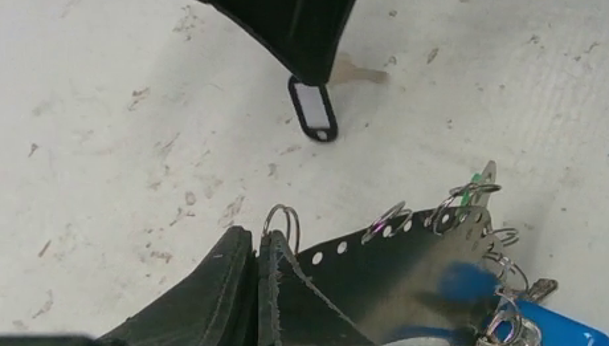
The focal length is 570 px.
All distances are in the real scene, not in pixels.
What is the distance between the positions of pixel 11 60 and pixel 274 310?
497 mm

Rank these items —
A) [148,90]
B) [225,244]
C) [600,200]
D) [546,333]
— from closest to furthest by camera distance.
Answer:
[225,244] < [546,333] < [600,200] < [148,90]

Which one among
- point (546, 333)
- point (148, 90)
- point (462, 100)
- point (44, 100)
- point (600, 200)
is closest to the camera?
point (546, 333)

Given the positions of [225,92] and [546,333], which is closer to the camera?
[546,333]

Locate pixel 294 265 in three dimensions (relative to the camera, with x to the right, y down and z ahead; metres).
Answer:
(-0.002, 0.018, 0.113)

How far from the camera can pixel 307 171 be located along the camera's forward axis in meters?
0.33

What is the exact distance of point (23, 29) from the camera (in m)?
0.51

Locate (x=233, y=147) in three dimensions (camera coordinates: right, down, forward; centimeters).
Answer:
(-4.4, -1.6, 35.6)

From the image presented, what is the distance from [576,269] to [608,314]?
0.072ft

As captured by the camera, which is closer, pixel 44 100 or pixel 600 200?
pixel 600 200

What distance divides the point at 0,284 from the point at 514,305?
32.1cm

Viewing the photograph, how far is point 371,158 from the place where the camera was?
1.042 ft

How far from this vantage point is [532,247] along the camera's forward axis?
0.871 feet

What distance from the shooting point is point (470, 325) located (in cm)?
21.7

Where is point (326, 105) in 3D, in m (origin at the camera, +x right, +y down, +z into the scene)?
(0.012, -0.038, 0.328)

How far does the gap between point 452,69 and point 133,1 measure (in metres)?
0.28

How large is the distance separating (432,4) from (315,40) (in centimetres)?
12.3

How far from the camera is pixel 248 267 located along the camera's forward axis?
118 mm

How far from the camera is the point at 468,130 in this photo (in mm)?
305

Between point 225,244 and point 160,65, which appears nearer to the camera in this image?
point 225,244

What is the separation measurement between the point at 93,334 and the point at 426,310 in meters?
0.22

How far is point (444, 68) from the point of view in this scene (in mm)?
328

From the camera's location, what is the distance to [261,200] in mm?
330
